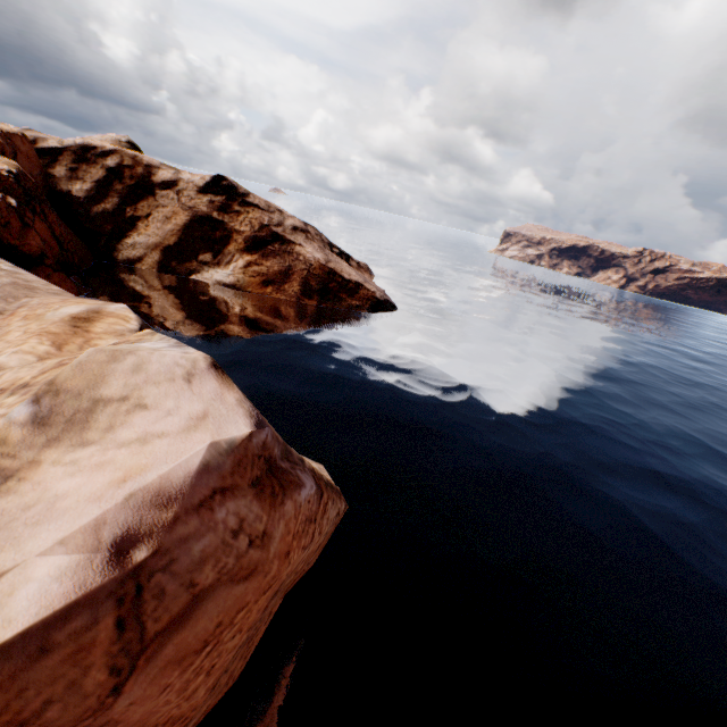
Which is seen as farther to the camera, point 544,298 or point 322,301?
point 544,298

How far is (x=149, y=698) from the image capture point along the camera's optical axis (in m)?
3.86

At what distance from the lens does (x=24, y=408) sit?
433 cm

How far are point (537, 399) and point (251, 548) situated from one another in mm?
26397

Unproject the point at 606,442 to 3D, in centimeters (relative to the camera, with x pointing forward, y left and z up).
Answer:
(2303, -1537, -500)

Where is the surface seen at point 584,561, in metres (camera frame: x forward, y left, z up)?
(13.91, -8.46, -7.59)

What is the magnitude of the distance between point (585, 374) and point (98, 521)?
128 feet

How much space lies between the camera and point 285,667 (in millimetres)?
8891

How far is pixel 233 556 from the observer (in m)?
4.39

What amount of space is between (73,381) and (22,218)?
27.5 meters

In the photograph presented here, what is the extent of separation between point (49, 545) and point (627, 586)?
1724 centimetres

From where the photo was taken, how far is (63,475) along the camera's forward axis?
151 inches

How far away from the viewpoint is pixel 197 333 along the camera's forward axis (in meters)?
24.7

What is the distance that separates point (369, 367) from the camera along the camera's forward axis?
25625 millimetres

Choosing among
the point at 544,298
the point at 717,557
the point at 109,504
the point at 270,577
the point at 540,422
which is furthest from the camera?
the point at 544,298

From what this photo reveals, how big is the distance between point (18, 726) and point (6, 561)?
122cm

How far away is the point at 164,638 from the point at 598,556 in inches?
634

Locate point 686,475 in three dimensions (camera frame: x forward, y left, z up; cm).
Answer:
(2138, -1900, -658)

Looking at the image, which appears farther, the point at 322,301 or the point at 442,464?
the point at 322,301

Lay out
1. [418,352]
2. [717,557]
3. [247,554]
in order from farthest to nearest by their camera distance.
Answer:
1. [418,352]
2. [717,557]
3. [247,554]

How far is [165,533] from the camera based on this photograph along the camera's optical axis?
379 centimetres

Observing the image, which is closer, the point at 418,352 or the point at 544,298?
the point at 418,352

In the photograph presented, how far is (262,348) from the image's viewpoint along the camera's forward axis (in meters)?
24.8
